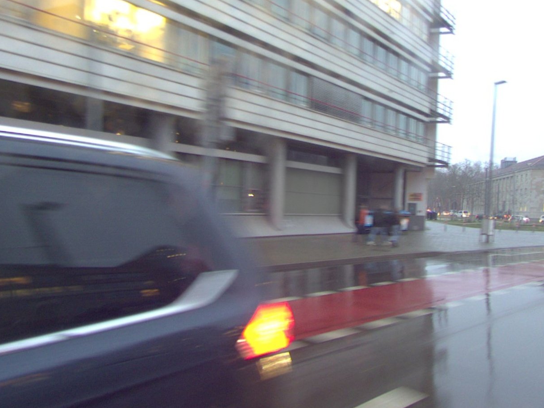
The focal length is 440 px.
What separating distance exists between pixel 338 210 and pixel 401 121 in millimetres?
7241

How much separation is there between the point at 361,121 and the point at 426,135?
12.4 meters

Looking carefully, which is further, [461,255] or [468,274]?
[461,255]

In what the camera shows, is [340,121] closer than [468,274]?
No

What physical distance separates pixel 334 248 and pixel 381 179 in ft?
66.7

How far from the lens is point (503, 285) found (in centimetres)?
960

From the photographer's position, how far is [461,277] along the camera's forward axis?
10.7 metres

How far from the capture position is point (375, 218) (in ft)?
60.7

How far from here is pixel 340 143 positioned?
22.2 m

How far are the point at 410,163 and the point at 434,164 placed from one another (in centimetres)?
177

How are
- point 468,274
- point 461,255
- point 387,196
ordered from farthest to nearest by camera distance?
point 387,196 > point 461,255 > point 468,274

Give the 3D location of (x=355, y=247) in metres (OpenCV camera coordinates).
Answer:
(3.18, 1.56, 16.30)

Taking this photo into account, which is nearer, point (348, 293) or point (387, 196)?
point (348, 293)

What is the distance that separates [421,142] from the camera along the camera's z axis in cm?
2907

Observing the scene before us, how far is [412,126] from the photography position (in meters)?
30.4

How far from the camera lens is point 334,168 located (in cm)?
2357

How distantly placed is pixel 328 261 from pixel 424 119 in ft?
66.3

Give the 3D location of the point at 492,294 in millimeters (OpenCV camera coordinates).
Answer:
(4232, 1649, 8437)

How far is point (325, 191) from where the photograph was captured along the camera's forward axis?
922 inches

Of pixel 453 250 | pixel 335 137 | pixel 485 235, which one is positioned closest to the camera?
pixel 453 250

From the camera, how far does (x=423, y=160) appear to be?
96.2 ft

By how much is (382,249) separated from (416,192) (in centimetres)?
1917

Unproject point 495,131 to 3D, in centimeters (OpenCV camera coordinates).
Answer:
(1257, -388, 2486)
